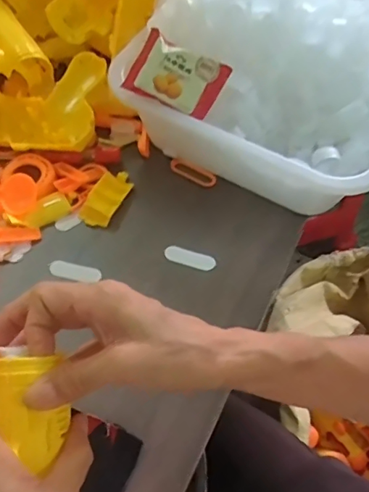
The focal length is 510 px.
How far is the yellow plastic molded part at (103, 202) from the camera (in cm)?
53.4
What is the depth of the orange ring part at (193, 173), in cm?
56.7
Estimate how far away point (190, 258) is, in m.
0.51
